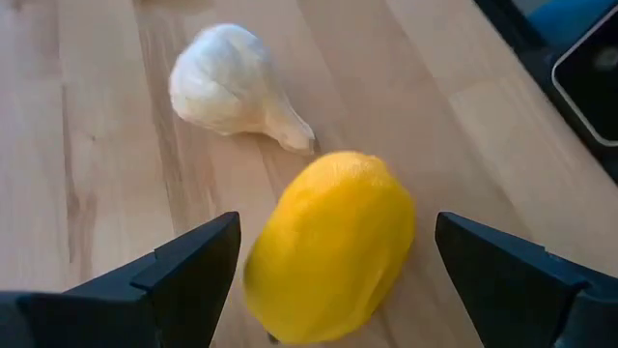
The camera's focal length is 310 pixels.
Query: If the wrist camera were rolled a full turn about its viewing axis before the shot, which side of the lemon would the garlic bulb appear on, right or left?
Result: Left
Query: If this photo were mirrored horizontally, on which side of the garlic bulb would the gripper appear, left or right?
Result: Left
